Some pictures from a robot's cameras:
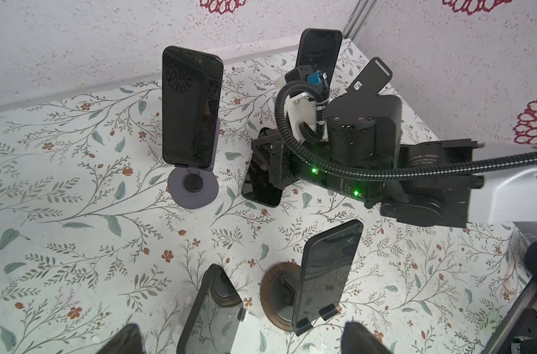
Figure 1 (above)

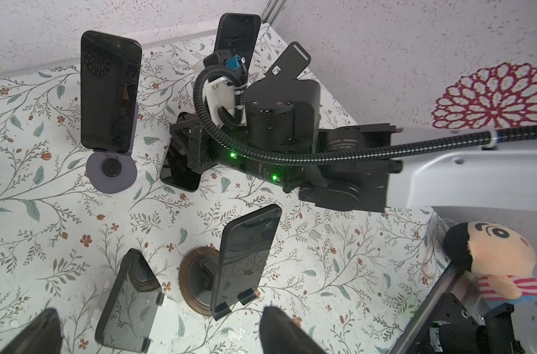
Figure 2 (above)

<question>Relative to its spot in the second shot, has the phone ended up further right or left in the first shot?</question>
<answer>right</answer>
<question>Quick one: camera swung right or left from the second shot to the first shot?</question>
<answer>left</answer>
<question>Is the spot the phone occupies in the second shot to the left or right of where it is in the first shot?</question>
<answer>left</answer>
